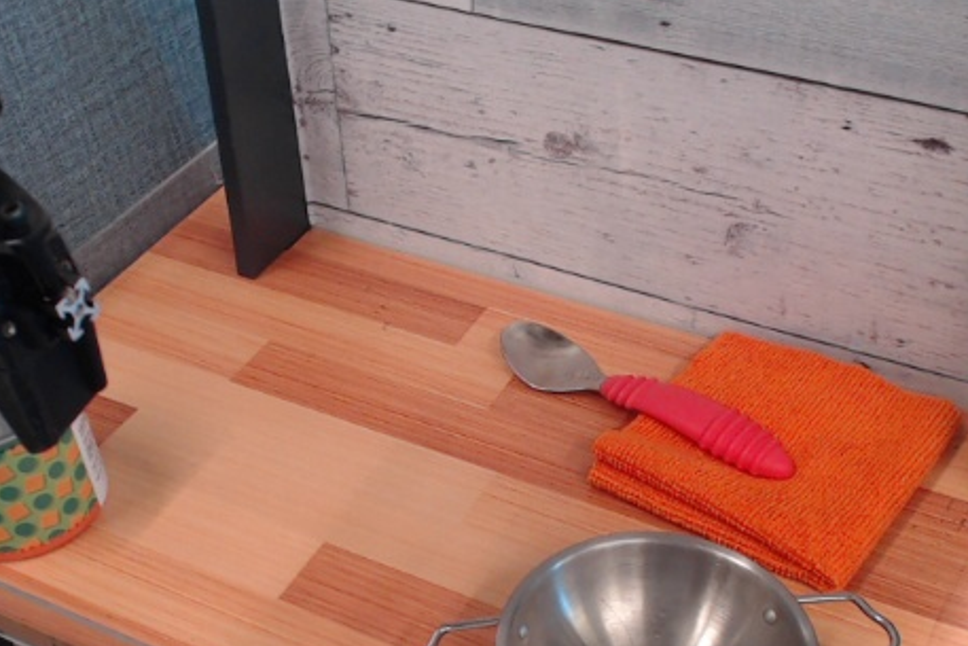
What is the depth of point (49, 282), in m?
0.267
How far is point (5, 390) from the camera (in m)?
0.282
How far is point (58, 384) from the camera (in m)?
0.299
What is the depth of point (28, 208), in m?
0.254
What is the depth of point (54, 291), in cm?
26.6
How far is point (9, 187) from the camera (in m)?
0.260
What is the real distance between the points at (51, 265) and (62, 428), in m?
0.047
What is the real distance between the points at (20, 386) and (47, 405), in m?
0.018
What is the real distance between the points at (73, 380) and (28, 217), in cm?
5.7
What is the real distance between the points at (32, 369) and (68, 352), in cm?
1.1
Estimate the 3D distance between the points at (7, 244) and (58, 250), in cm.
1.9
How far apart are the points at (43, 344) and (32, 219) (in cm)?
3.4
